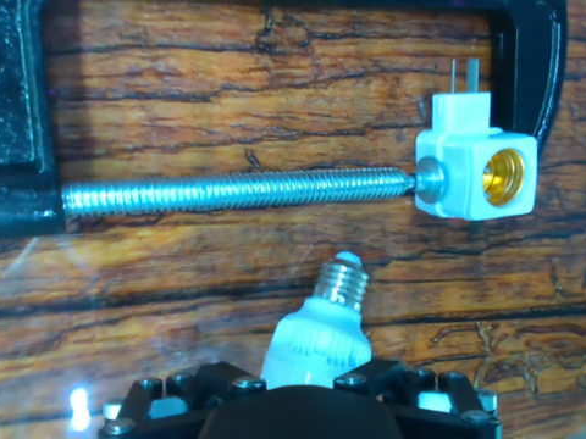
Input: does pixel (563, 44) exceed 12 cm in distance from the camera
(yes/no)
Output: yes
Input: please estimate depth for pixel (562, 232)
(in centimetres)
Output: 34.4 cm
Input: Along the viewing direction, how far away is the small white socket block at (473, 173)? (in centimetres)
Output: 25.6 cm
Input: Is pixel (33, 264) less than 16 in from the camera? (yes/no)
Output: yes
